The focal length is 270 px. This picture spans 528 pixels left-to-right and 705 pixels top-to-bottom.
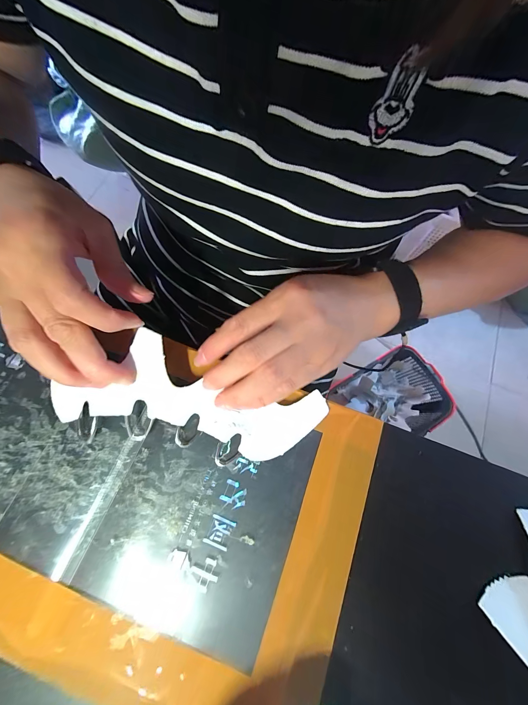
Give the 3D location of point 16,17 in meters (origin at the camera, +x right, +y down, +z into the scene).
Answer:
(-0.172, -0.232, 0.185)

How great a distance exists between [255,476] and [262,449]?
0.019m

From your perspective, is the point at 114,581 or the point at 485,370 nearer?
the point at 114,581

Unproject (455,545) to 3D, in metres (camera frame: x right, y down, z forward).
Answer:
(0.153, 0.153, 0.212)

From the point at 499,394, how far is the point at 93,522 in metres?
1.256

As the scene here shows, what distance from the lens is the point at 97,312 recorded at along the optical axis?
0.146 m

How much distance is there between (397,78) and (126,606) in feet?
1.048

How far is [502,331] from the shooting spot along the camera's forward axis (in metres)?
1.034

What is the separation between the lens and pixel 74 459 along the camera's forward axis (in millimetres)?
184

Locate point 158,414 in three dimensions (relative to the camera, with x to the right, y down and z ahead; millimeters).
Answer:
(-74, 43, 186)

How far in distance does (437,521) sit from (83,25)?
1.325ft

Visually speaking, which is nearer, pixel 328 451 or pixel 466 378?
pixel 328 451

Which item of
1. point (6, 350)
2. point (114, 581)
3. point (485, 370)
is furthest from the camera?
point (485, 370)

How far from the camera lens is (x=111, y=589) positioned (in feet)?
0.532

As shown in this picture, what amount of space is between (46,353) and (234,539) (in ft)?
0.526

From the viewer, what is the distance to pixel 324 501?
0.606ft

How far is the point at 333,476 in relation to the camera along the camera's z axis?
0.625 ft

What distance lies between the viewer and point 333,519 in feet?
0.594

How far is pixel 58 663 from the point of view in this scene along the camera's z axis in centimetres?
15.1

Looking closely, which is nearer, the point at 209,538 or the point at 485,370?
the point at 209,538

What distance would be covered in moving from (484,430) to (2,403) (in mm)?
1246

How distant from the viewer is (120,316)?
157mm

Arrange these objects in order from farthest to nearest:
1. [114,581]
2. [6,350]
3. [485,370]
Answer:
[485,370] > [6,350] > [114,581]
